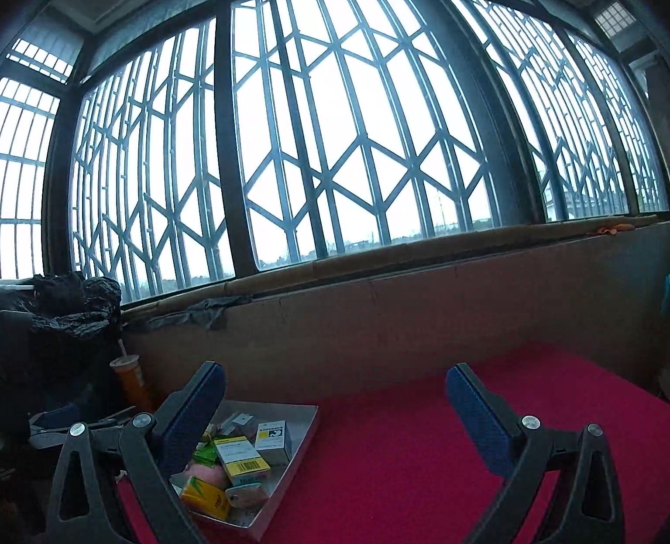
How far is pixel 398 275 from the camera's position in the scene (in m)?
0.569

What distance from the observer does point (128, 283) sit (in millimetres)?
803

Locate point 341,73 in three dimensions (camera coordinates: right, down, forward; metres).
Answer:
(0.024, -0.694, 0.753)

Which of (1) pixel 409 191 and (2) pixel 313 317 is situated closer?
(2) pixel 313 317

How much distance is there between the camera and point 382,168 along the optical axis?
30.65 inches

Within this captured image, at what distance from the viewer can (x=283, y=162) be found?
77.0 cm

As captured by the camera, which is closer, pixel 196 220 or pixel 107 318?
pixel 107 318

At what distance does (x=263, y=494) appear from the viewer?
23.9 cm

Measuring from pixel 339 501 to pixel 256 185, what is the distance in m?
0.810

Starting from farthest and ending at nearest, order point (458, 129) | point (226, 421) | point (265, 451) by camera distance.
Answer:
point (458, 129)
point (226, 421)
point (265, 451)

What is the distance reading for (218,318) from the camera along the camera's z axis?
1.835 ft

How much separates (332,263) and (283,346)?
0.701ft

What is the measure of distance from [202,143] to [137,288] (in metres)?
0.578

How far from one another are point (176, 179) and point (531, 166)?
1.169 metres

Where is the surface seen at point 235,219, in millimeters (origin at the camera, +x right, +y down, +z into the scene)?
(-271, -144, 687)

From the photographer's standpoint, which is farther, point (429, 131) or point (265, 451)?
point (429, 131)

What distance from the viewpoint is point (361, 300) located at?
1.852 ft

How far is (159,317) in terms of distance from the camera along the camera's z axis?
577mm

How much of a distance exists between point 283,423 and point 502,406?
426 millimetres

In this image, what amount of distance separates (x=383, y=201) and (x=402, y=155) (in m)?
0.168

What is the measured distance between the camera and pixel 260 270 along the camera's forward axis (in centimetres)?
70.4

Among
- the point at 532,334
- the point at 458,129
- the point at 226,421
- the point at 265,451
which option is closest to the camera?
the point at 265,451

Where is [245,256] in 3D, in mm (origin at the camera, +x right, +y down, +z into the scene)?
(-239, -43, 690)
